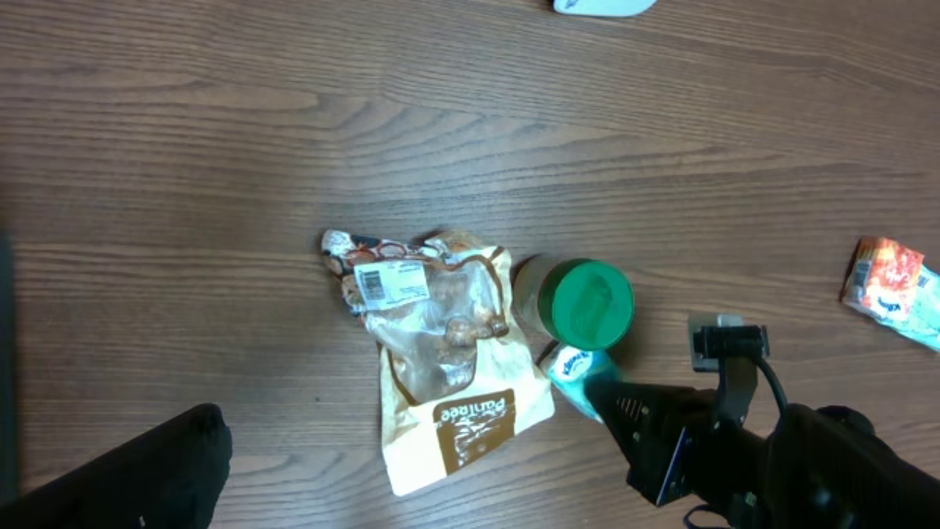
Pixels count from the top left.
Question: Is the white barcode label seen at [389, 279]'s width under 6 cm? Reply YES or NO.
Answer: YES.

Question: How much jaw opening does the jar lid require in cm? Digits only.
Answer: 6.9

Question: How far off is the jar lid from whoever took this picture in cm? Digits only.
Answer: 34.1

Question: What's the end-to-end length of the white barcode label seen at [389, 279] in cm? Digits only.
Answer: 4.8

